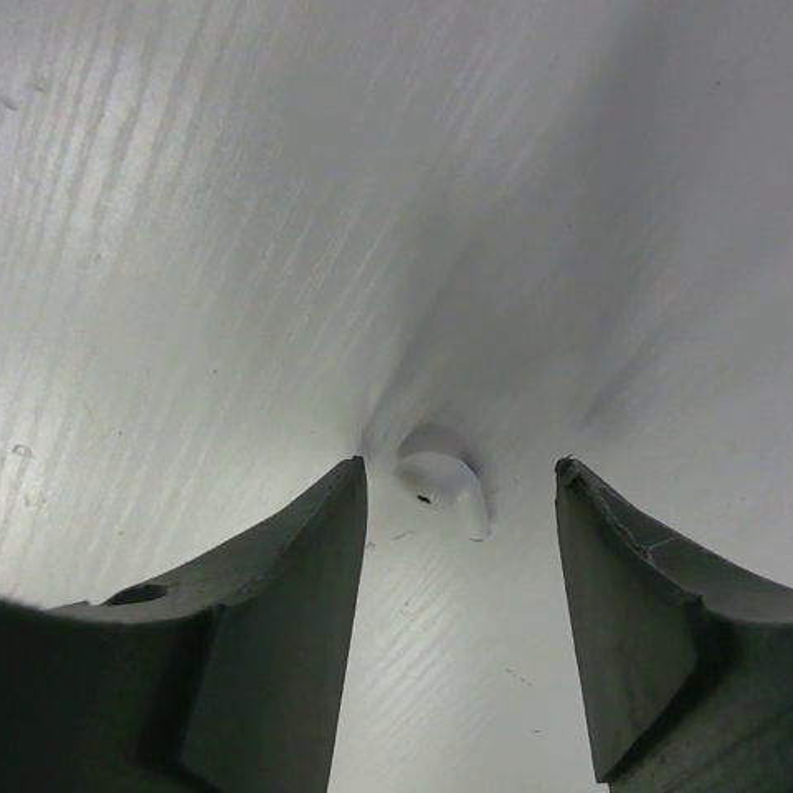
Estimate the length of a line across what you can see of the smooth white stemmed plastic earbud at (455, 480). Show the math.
True size ≈ 1.4 cm
Opposite edges: (436, 508), (467, 465)
Size in pixels = √((467 - 436)² + (508 - 465)²) = 53 px
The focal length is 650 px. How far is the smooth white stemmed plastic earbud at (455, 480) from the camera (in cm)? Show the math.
Depth = focal length · true size / size in pixels = 650 · 1.4 / 53 = 17.2 cm
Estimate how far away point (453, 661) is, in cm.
20.2
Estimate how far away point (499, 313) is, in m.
0.138
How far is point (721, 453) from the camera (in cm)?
16.4
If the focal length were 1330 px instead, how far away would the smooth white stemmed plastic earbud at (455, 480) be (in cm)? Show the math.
Depth = focal length · true size / size in pixels = 1330 · 1.4 / 53 = 35.1 cm
